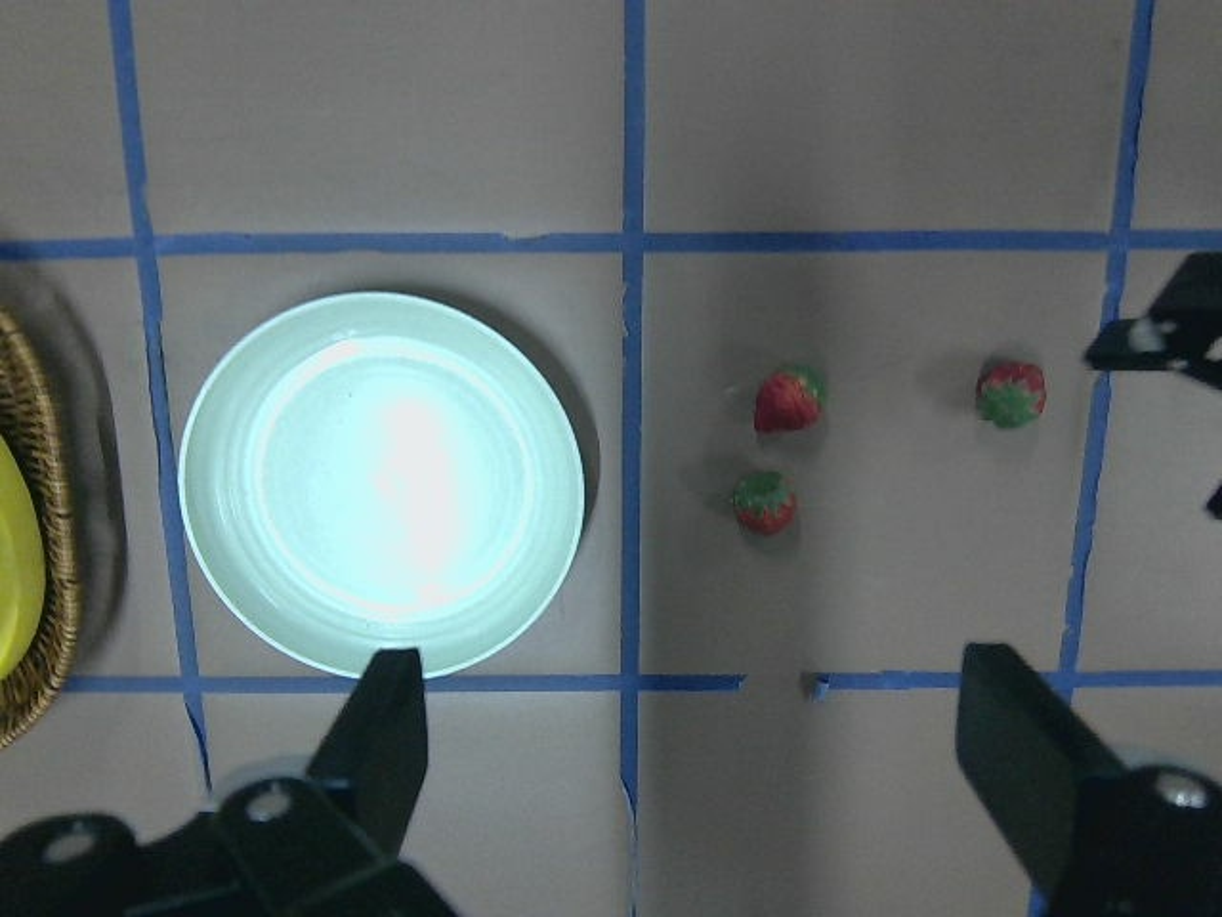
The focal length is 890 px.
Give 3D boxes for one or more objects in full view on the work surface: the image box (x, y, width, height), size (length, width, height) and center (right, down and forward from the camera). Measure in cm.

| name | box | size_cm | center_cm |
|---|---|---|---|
| red strawberry | [976, 361, 70, 69] | [3.0, 2.9, 3.2] | [19.3, -3.2, 43.5] |
| red strawberry | [754, 365, 71, 67] | [3.5, 2.9, 2.2] | [8.9, -3.0, 44.1] |
| red strawberry | [731, 472, 65, 63] | [3.0, 2.8, 2.7] | [7.6, 2.2, 45.1] |

